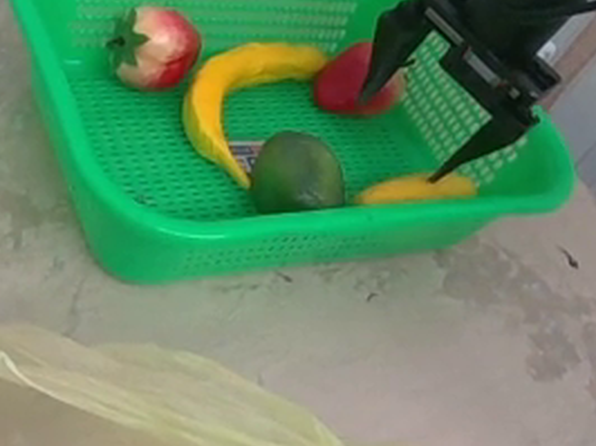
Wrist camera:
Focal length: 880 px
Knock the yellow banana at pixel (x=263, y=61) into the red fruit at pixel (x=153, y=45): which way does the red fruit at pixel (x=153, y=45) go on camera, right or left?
left
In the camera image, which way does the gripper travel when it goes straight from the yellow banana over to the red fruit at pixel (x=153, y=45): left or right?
left
